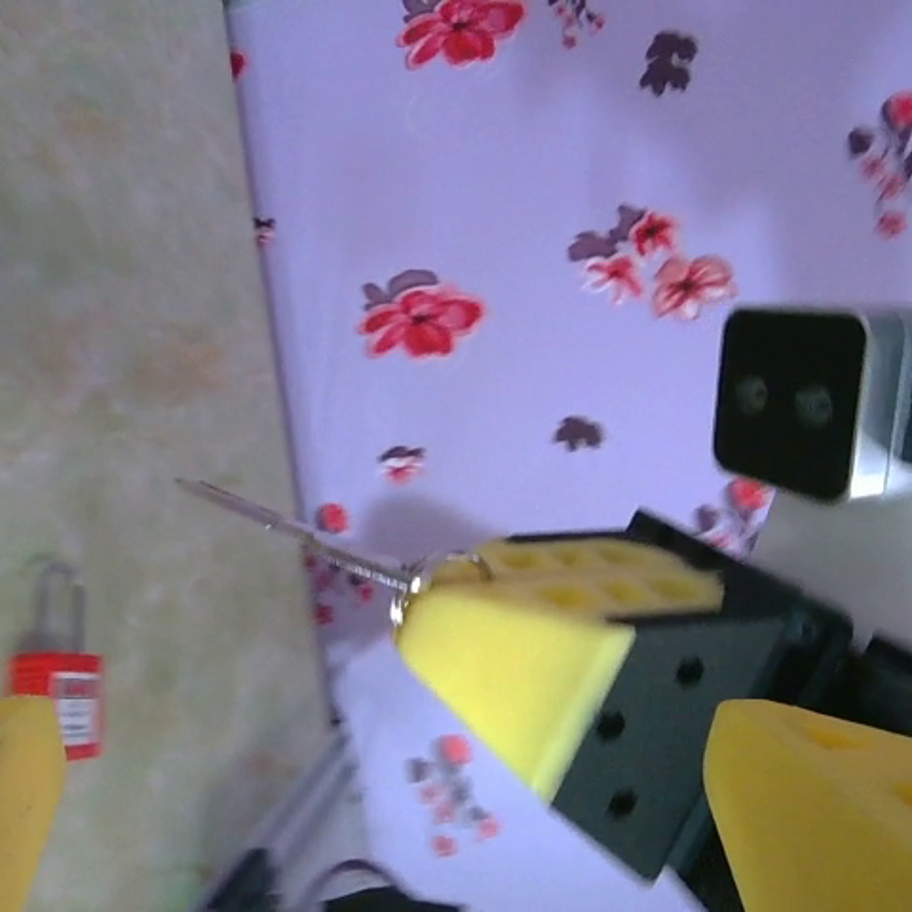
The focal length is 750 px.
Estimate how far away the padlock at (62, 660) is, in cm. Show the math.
Real size ≈ 3.8 cm
Edges: (12, 660), (101, 660)
Size in the image = 101 - 12 = 89 px
Distance = focal length * real size / size in the image = 750 * 3.8 / 89 = 32.0 cm
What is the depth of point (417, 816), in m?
0.710
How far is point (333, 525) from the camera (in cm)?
73.0
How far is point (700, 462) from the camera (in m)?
0.654
